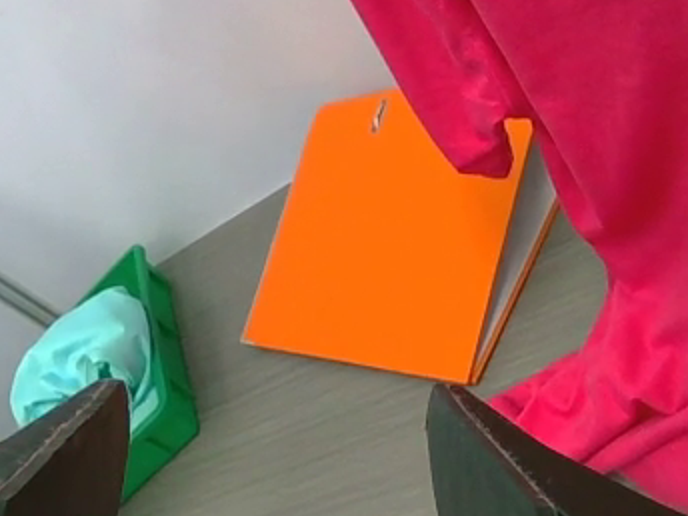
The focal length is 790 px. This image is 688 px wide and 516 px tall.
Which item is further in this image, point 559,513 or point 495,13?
point 495,13

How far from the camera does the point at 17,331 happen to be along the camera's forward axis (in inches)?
46.50

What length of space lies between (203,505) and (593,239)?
46.0cm

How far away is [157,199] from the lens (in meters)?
1.053

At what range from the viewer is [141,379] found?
32.72 inches

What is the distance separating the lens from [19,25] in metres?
0.874

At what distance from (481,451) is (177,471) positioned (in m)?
0.738

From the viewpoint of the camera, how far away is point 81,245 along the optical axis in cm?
112.4

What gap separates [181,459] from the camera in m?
0.802

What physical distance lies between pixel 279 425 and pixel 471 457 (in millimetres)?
634

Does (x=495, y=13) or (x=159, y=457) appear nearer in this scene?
(x=495, y=13)

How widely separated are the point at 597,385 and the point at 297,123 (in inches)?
23.30

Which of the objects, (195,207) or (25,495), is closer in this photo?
(25,495)

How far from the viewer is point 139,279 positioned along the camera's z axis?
987 millimetres

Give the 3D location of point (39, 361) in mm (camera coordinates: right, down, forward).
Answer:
(-346, 117, 858)

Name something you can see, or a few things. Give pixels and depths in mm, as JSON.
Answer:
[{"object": "t-shirt", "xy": [645, 227], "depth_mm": 430}]

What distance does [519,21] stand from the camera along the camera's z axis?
1.208ft

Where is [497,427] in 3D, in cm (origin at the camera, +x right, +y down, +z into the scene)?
(2.3, 2.5, 11.8)
